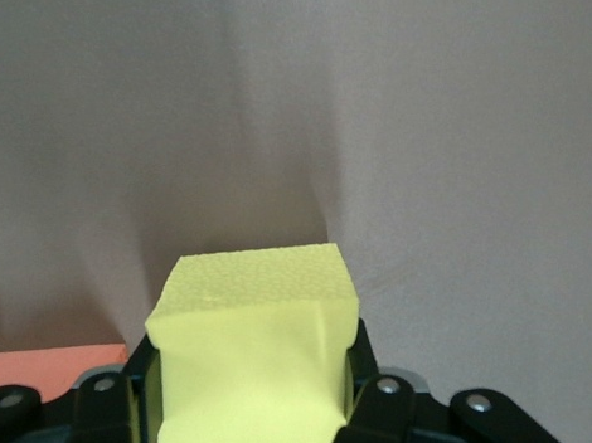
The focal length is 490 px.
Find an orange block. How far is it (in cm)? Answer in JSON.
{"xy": [52, 369], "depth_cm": 18.1}
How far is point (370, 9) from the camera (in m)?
0.19
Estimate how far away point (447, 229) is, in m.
0.20
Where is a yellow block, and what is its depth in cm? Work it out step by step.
Pixel: (251, 327)
Edges: (161, 359), (344, 359)
Span in pixels = 344 - 161 = 183 px
True span ≈ 5.1 cm
Distance from the camera = focal length · true span / span in pixels = 490 · 5.1 / 183 = 13.7 cm
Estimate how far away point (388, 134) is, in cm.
19.5
